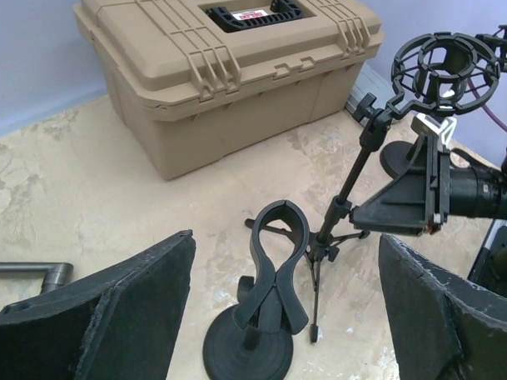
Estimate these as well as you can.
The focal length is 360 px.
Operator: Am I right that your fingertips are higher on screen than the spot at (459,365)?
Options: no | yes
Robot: yes
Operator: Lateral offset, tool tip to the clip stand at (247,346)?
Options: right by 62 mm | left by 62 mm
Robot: left by 62 mm
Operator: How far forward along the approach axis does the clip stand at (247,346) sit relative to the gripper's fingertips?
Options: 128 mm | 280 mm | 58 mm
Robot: 58 mm
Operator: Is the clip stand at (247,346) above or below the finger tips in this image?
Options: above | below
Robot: below
